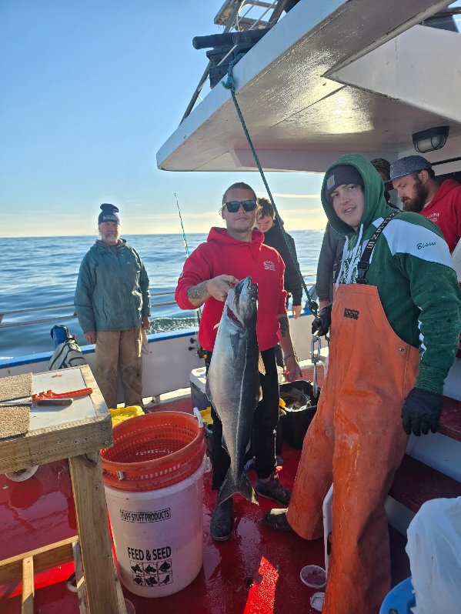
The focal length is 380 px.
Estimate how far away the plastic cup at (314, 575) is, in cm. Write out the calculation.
Opposite edges: (299, 576), (326, 576)
Real size ≈ 16.9 cm
Apparent size = 326 - 299 = 27 px
Depth = focal length · real size / apparent size = 380 · 16.9 / 27 = 237.9 cm
